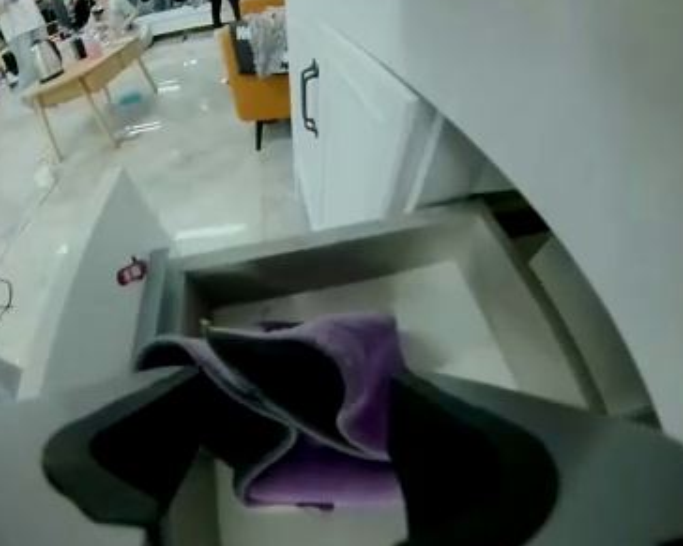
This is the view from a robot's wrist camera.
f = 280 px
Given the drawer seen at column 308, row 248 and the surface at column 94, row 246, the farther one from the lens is the drawer seen at column 308, row 248.
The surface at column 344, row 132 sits 11 inches from the camera.
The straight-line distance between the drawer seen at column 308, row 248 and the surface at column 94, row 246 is 5 inches.
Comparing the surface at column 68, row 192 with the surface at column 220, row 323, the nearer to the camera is the surface at column 220, row 323.
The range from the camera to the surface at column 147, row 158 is 44 inches.
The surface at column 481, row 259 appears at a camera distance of 8 inches.
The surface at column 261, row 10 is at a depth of 63 inches.
